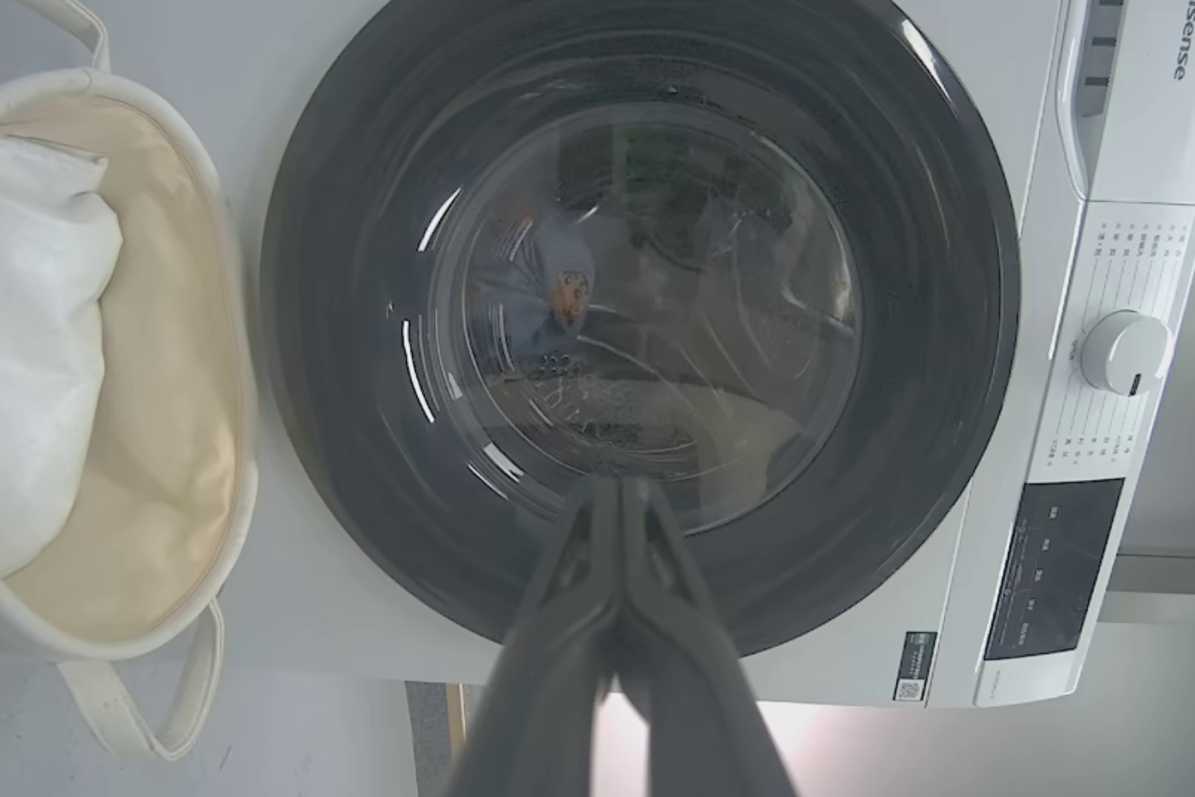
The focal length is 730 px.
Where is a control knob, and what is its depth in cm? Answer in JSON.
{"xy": [1122, 351], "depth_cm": 44.9}
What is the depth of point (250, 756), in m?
0.938
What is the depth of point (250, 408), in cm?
50.1
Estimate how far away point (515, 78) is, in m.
0.442
